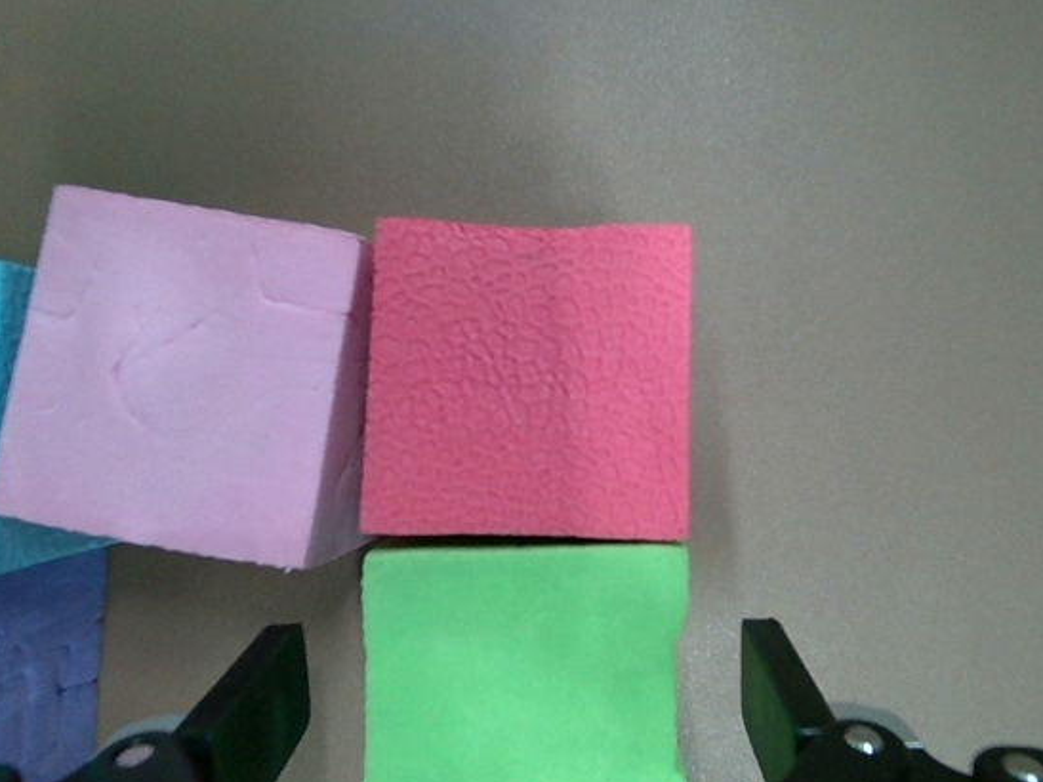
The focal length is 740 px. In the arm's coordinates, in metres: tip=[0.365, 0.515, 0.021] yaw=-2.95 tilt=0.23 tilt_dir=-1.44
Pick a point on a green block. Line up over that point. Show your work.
Green block: pixel (527, 681)
Where the gripper would land: (526, 637)
Gap right in the image ~ 0.001 m
Gap up in the image ~ 0.002 m
Image right, in the arm's axes = (cos(yaw), sin(yaw)) = (cos(-2.95), sin(-2.95)) = (-0.982, -0.190)
Image up, in the arm's axes = (-sin(yaw), cos(yaw)) = (0.190, -0.982)
Move = gap right * image right + gap up * image up = 0.001 * (-0.982, -0.190) + 0.002 * (0.190, -0.982) = (-0.001, -0.002) m
Goal = tip + move = (0.365, 0.515) + (-0.001, -0.002) = (0.364, 0.513) m
Length of the move = sqrt((-0.001)**2 + (-0.002)**2) = 0.002 m
Lined up before the move (within 0.02 m)? 0.002 < 0.02, so yes
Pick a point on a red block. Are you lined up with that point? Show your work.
Red block: pixel (529, 380)
Where the gripper would land: (526, 637)
Gap right in the image ~ 0.002 m
Gap up in the image ~ 0.055 m
Image right, in the arm's axes = (cos(yaw), sin(yaw)) = (cos(-2.95), sin(-2.95)) = (-0.982, -0.190)
Image up, in the arm's axes = (-sin(yaw), cos(yaw)) = (0.190, -0.982)
Move = gap right * image right + gap up * image up = 0.002 * (-0.982, -0.190) + 0.055 * (0.190, -0.982) = (0.008, -0.054) m
Goal = tip + move = (0.365, 0.515) + (0.008, -0.054) = (0.373, 0.461) m
Length of the move = sqrt(0.008**2 + (-0.054)**2) = 0.055 m
Lined up (within 0.02 m)? 0.055 >= 0.02, so no
